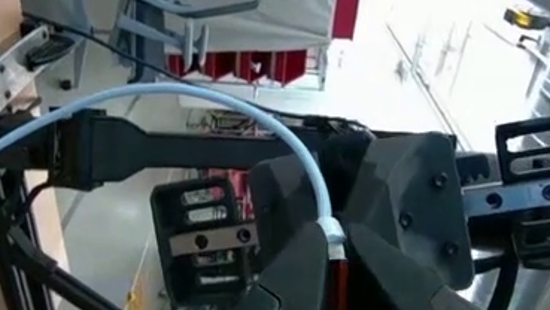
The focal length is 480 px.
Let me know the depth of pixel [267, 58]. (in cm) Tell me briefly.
The distance between the lens and pixel [267, 58] is 413.9 cm.
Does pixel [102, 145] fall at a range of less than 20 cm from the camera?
No
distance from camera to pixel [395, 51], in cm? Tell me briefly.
The estimated depth of pixel [395, 51] from the camera is 490.3 cm.
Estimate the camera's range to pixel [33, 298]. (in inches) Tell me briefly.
Relative to the camera, pixel [33, 298] sits at a depth of 25.4 in.
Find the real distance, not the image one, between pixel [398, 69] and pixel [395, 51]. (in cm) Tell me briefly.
The distance from pixel [398, 69] to pixel [395, 51] is 19.2 cm.
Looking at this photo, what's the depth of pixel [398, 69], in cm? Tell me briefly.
Measured from the camera, pixel [398, 69] is 487.0 cm away.
